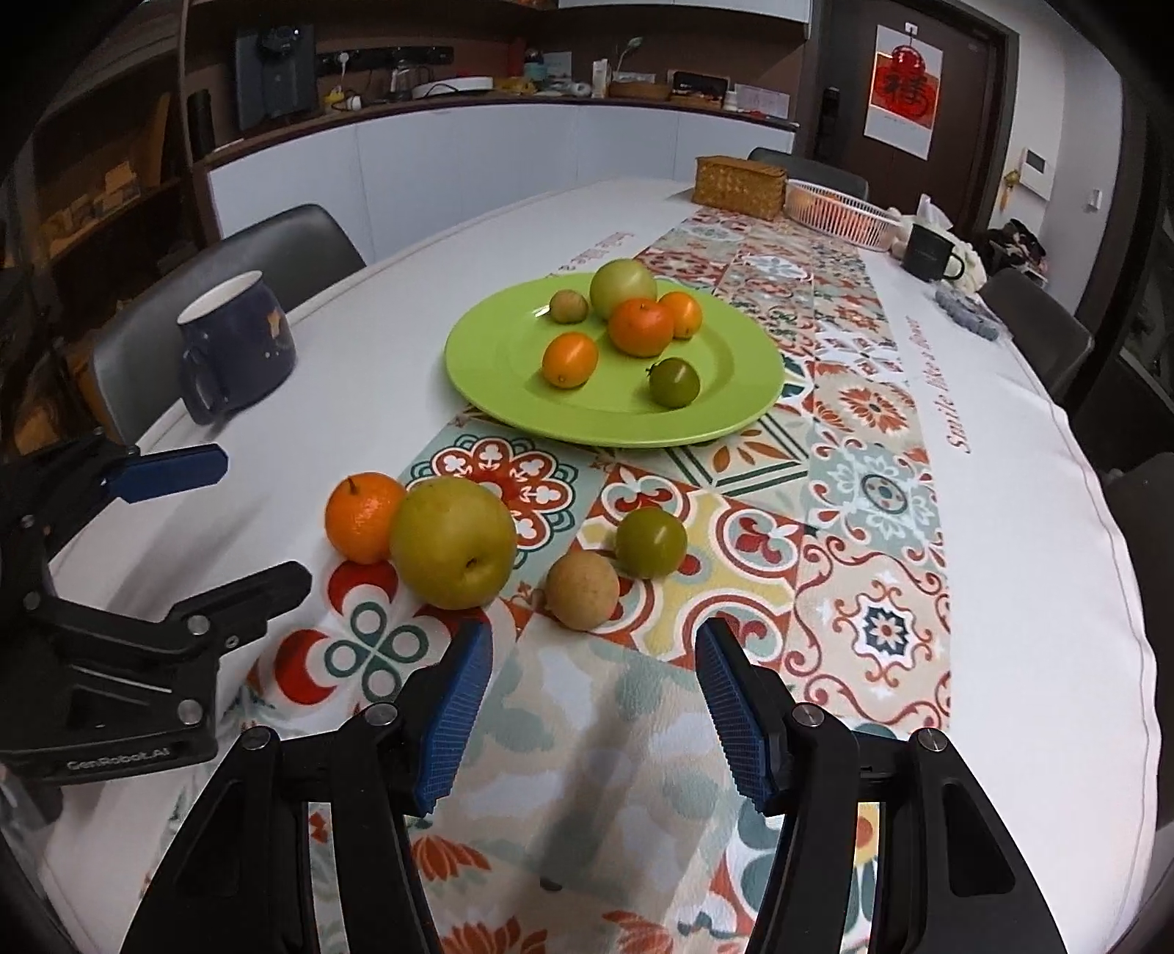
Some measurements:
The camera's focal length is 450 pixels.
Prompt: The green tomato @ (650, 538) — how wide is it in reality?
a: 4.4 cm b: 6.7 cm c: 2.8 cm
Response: c

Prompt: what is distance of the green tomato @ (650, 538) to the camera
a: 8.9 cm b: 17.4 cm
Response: b

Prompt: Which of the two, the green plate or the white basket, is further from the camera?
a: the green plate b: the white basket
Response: b

